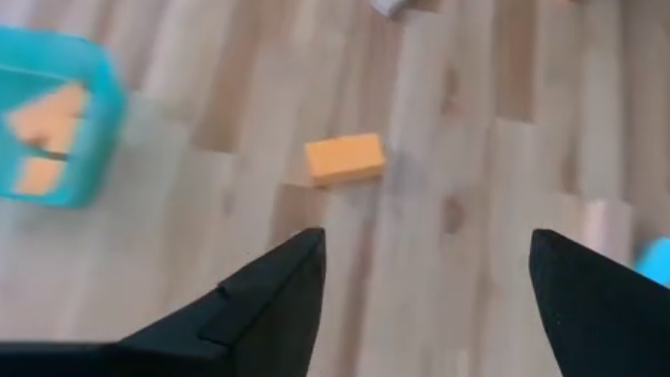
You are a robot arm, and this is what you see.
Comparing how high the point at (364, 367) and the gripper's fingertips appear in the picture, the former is lower.
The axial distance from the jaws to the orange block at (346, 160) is 0.270 m.
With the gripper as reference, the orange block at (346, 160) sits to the left.
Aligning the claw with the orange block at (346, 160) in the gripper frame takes 0.049 m left and 0.068 m down.
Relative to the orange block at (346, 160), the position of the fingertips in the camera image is lower.
